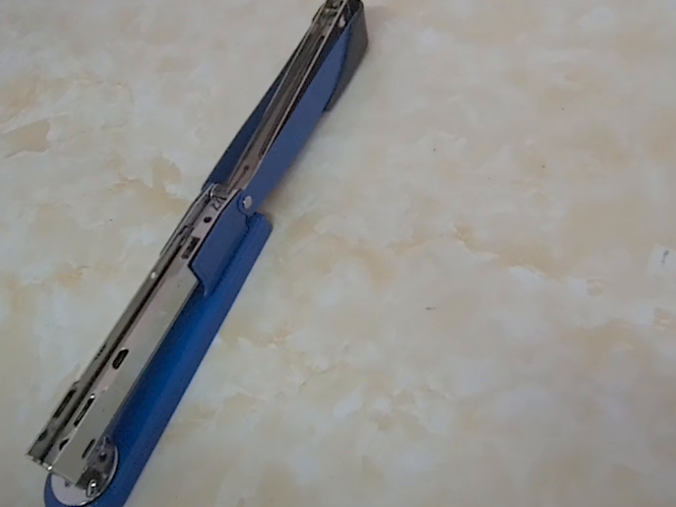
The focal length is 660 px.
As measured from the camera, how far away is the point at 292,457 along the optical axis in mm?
265

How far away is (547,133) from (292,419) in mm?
178

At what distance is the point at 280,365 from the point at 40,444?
0.318 feet

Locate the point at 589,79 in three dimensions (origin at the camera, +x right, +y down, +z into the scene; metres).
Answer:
(0.131, -0.084, 0.335)

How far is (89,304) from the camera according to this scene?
340 mm

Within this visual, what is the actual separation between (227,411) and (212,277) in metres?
0.060

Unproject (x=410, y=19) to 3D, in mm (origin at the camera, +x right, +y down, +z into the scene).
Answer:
(45, -133, 401)

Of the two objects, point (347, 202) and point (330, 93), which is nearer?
point (347, 202)

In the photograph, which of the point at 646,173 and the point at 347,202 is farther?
the point at 347,202

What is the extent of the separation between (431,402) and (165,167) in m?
0.208

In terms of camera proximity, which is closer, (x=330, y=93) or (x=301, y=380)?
(x=301, y=380)

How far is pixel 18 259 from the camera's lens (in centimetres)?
37.2

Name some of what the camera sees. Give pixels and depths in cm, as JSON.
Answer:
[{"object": "blue stapler", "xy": [195, 283], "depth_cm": 30.6}]

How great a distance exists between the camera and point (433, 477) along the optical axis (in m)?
0.245

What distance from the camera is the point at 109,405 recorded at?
0.894 ft

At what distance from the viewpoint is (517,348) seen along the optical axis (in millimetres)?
264

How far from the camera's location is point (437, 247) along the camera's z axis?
30.2cm

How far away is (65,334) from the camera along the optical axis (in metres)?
0.334
